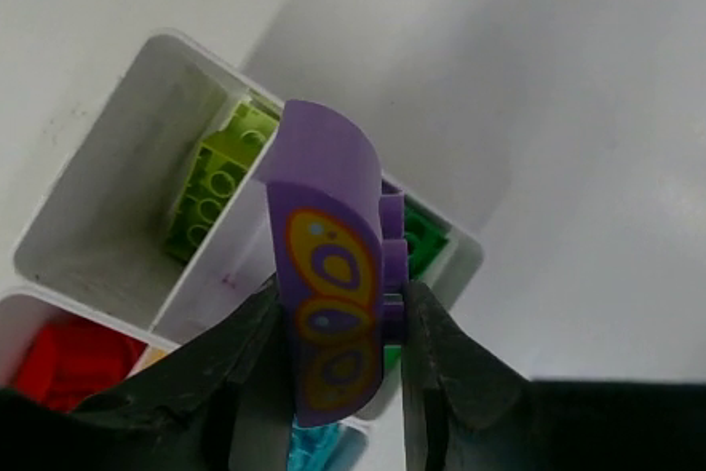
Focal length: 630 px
(1) Roughly how long would you say the purple lego at x=334, y=214 is in cm? A rough figure will do.
Solution: 6 centimeters
(2) Straight-line distance, the green lego at x=427, y=238 to the purple lego at x=334, y=214 in cm? A rough figure will do.
Solution: 17 centimeters
(3) From the camera's point of view, is the green lego at x=427, y=238 or the purple lego at x=334, y=214 farther away?
Solution: The green lego
